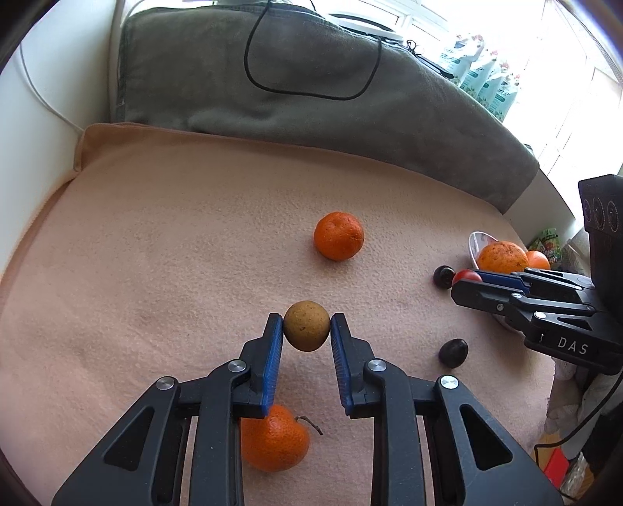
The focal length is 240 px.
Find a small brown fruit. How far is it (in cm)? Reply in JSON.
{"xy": [306, 320], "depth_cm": 11.2}
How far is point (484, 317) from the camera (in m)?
0.203
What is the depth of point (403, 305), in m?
0.190
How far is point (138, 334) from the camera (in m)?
0.115
